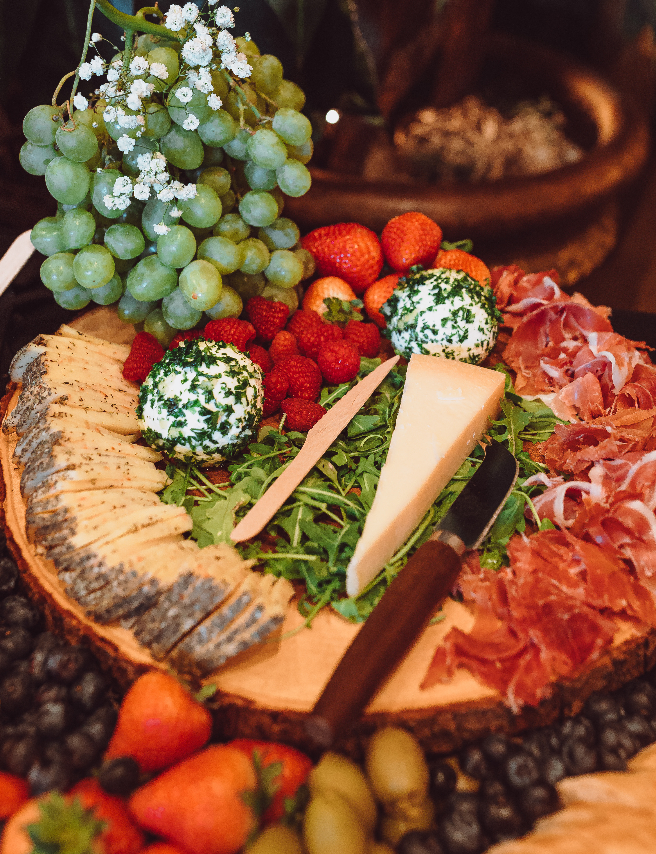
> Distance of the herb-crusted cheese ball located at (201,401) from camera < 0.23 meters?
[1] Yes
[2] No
[2]
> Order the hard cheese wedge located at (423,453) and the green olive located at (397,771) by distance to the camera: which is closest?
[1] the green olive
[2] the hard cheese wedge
[1]
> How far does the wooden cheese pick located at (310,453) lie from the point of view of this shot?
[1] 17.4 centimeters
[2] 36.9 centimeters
[2]
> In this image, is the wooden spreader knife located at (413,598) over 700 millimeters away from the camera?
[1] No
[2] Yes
[1]
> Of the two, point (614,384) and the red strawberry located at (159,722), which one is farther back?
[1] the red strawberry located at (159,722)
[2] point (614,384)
[2]
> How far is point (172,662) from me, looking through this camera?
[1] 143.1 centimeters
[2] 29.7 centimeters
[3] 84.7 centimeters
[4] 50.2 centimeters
[2]
